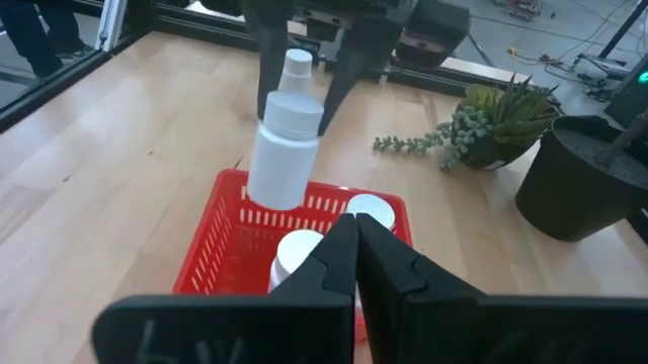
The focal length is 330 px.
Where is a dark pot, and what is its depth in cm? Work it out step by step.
Location: (572, 198)
Edge pixels: (550, 130), (598, 229)
Span in the image = sqrt((598 - 550)**2 + (229 - 130)**2) = 110 px
Real span ~ 11.5 cm
Depth = focal length * real span / span in the image = 330 * 11.5 / 110 = 34.5 cm
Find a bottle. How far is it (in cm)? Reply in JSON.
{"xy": [287, 142], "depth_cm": 20.0}
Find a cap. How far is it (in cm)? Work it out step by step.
Location: (294, 110)
Edge pixels: (266, 111), (320, 119)
Span in the image = sqrt((320 - 266)**2 + (119 - 111)**2) = 55 px
Real span ~ 3.3 cm
Depth = focal length * real span / span in the image = 330 * 3.3 / 55 = 19.8 cm
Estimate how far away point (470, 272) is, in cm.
30.8
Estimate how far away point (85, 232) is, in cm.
26.5
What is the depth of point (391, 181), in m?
0.38
